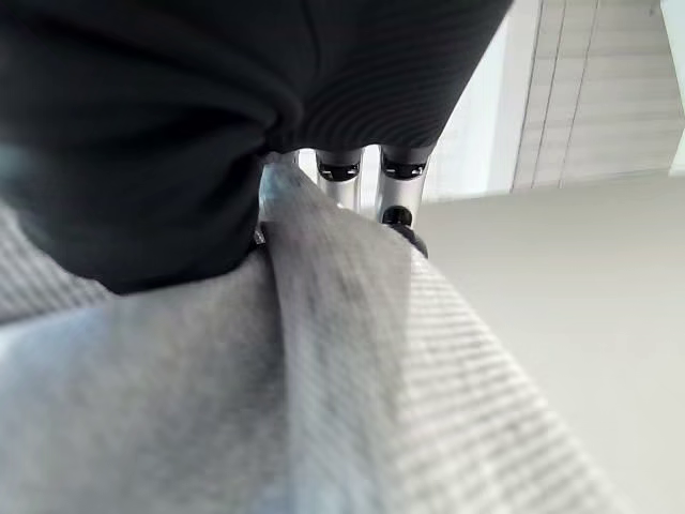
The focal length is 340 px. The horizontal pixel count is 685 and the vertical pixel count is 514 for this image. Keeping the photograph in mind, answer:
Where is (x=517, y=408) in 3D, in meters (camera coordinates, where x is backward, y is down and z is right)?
(-0.070, 0.028, 0.040)

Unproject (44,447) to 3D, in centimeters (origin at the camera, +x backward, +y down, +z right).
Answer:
(-7.6, 3.9, -6.4)

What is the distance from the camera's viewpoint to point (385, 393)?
65 mm

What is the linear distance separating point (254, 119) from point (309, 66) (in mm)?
24

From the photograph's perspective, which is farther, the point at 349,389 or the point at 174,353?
the point at 174,353

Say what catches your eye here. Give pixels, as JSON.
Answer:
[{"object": "cloth", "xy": [374, 374]}]

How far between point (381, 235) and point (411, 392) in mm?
42

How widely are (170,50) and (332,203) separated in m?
0.06

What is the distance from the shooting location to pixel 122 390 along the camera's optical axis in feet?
0.27

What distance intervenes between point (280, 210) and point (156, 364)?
5.1 centimetres

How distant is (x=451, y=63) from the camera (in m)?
0.07

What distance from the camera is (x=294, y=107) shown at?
63mm

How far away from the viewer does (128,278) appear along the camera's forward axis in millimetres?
76

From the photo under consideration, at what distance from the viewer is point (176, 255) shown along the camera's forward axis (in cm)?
7.2

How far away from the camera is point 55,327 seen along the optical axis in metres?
0.08

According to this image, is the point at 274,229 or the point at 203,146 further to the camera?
the point at 274,229

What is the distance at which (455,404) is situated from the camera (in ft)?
0.21
